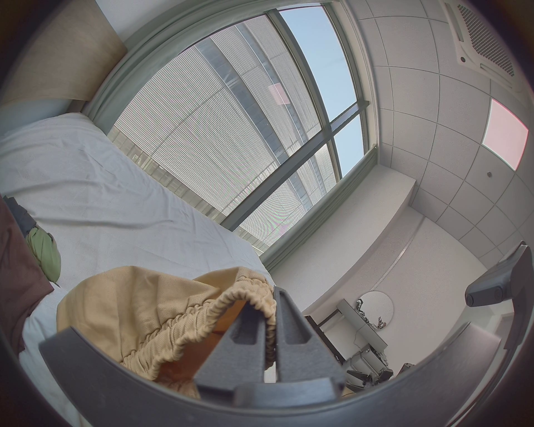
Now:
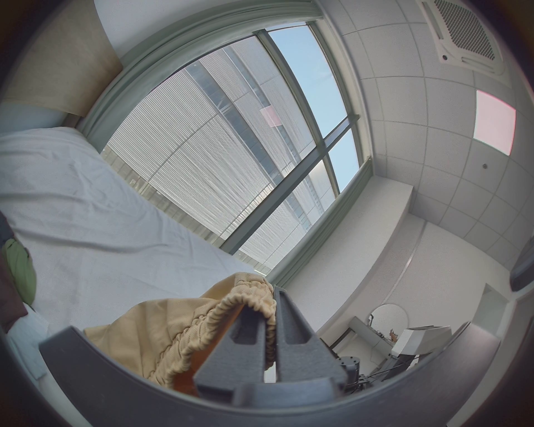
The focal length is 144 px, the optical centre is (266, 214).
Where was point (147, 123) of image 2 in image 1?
[152, 99]
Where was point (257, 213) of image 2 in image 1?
[258, 191]
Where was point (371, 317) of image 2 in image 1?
[360, 302]
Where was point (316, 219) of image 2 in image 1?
[317, 200]
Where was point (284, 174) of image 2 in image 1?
[289, 153]
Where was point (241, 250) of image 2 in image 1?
[241, 227]
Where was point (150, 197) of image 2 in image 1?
[153, 172]
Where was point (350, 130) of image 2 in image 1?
[358, 116]
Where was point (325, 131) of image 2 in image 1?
[332, 114]
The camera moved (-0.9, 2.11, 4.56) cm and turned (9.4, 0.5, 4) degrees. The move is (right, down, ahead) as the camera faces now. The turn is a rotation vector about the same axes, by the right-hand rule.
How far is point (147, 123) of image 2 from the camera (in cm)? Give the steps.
Same point in image 1: (152, 99)
Lens distortion: too large to triangulate
Depth by eye ≈ 71.7 cm
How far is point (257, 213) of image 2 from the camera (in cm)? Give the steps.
Same point in image 1: (258, 191)
Lens distortion: small
Corrected for the turn = (258, 191) rotated by (-9.4, -0.5, -4) degrees = (256, 215)
Parallax in y = 215 − 213 = 2 px, too small to triangulate
Depth by eye ≈ 148.4 cm
